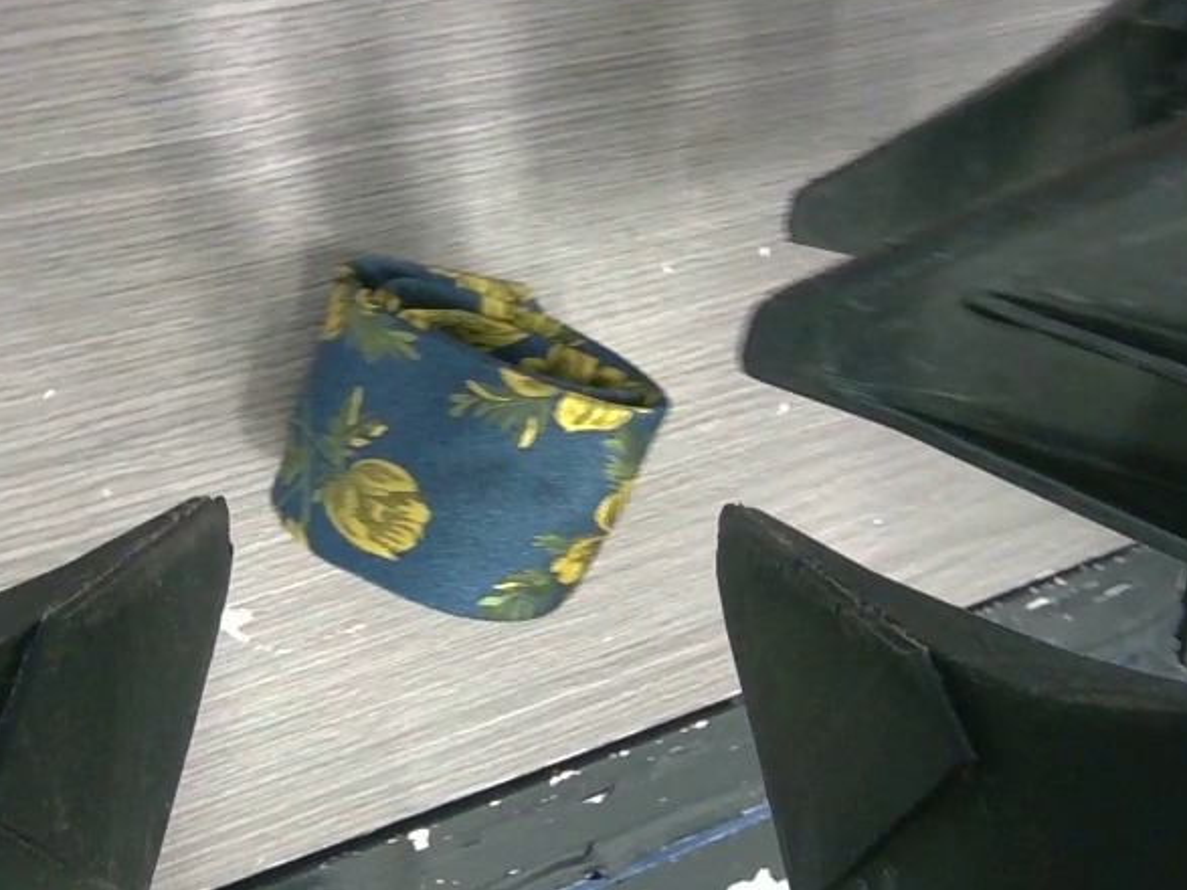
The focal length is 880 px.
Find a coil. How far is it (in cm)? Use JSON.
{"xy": [468, 439], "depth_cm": 18.6}
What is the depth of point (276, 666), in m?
0.267
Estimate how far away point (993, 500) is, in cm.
35.0
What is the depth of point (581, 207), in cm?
24.8
